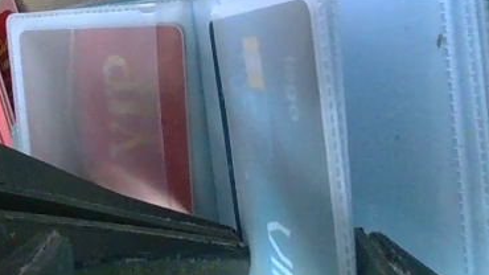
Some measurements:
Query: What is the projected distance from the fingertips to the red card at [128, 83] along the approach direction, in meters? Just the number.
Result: 0.055
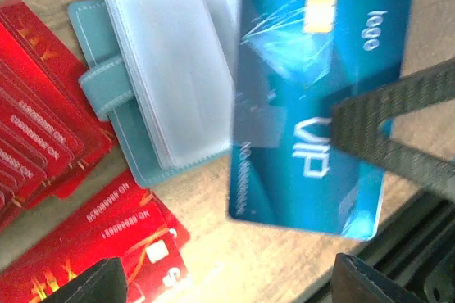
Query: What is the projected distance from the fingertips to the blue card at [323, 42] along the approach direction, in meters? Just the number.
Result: 0.038
